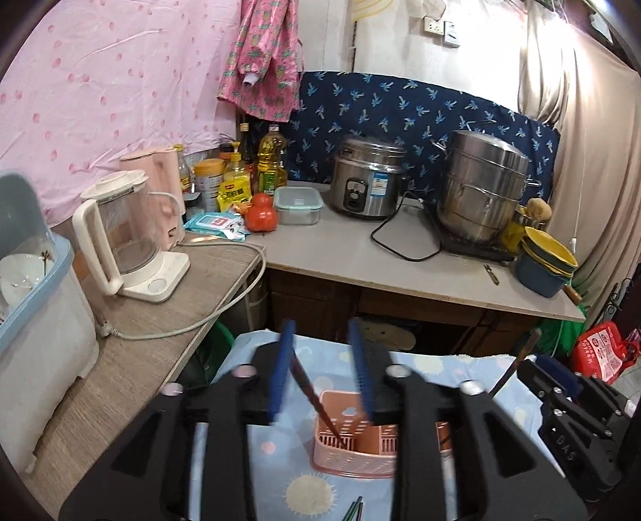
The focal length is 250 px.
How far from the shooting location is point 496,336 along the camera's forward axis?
2.263 feet

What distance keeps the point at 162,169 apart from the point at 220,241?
23.0cm

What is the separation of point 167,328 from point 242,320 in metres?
0.337

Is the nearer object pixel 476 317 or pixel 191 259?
pixel 191 259

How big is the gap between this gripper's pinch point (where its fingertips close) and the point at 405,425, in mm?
81

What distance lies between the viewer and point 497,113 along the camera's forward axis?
67.8 cm

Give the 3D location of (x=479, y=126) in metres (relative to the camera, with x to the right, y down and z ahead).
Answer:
(0.643, -0.541, 0.737)

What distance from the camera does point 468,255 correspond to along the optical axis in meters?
0.674

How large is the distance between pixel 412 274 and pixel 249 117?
34.87 inches

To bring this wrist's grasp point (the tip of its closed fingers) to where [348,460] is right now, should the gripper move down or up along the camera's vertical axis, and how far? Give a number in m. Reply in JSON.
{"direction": "down", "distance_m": 0.162}

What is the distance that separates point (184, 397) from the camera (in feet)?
0.202

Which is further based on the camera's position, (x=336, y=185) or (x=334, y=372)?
(x=336, y=185)

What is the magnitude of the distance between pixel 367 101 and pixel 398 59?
0.289 m

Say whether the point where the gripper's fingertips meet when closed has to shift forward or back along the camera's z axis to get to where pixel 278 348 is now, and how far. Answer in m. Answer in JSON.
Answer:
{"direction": "back", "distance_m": 0.037}

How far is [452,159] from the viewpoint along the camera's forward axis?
0.613 metres

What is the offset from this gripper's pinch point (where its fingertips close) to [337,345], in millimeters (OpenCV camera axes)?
(30, 117, 292)

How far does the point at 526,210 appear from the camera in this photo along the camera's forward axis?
680 millimetres

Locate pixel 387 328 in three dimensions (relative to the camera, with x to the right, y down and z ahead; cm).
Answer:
(28.3, 28.9, 99.5)

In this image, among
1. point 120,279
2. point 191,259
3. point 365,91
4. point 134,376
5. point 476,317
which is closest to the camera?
point 134,376

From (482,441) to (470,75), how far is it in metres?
1.254

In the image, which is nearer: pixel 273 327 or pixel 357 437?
pixel 357 437

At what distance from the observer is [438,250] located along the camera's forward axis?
68.9 centimetres

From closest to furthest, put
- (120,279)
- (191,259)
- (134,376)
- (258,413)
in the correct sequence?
(258,413) < (134,376) < (120,279) < (191,259)

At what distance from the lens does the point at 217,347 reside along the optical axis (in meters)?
0.625

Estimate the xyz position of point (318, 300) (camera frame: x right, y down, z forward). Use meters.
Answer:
(-0.007, 0.124, 0.760)

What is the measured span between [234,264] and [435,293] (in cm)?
44.8

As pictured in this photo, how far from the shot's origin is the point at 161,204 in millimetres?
451
